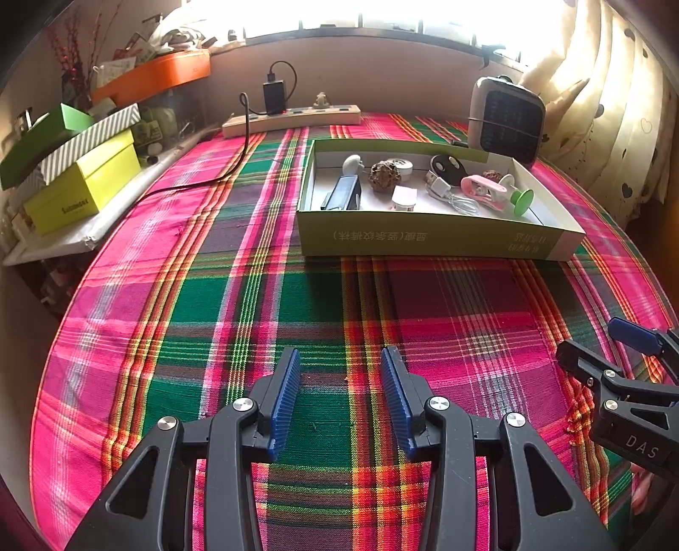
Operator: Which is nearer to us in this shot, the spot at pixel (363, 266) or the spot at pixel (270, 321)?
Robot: spot at pixel (270, 321)
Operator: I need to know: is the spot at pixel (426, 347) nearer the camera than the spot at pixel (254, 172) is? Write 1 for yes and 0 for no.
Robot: 1
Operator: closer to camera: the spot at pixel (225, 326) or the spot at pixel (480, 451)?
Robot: spot at pixel (480, 451)
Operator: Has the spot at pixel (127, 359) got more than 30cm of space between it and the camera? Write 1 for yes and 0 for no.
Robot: 0
